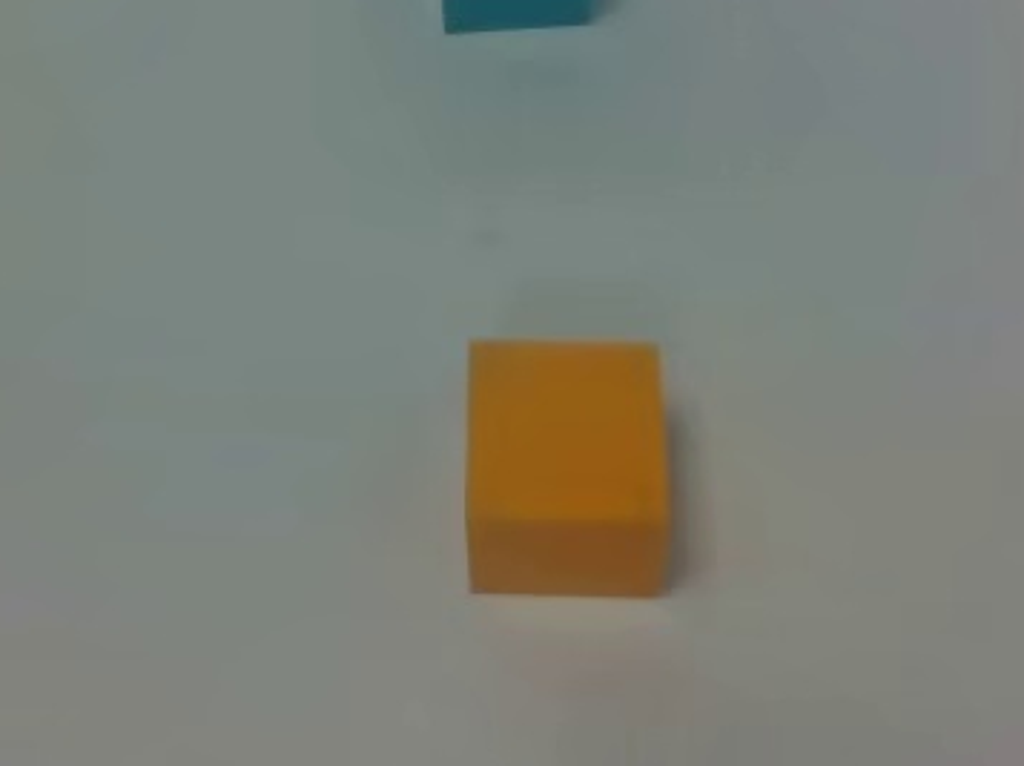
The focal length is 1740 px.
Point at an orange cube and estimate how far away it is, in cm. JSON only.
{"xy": [566, 466], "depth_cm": 34.7}
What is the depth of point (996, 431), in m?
0.389
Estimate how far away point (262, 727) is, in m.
0.352
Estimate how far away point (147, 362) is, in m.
0.407
